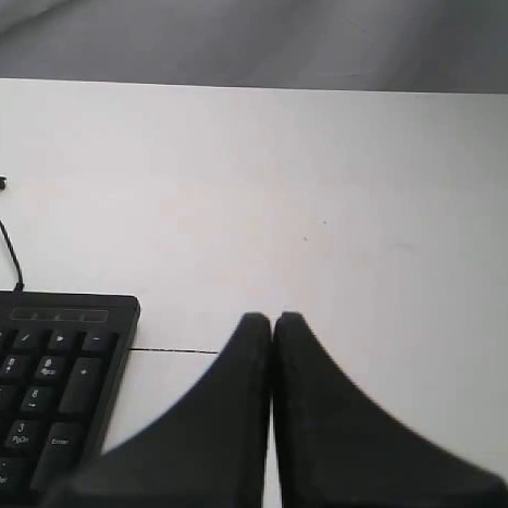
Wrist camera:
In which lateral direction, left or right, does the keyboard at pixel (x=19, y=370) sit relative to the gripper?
left

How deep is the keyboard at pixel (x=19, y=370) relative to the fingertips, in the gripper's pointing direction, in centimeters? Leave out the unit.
14.3

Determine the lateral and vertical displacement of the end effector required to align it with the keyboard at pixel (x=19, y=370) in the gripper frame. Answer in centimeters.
left: 12.9; down: 9.7

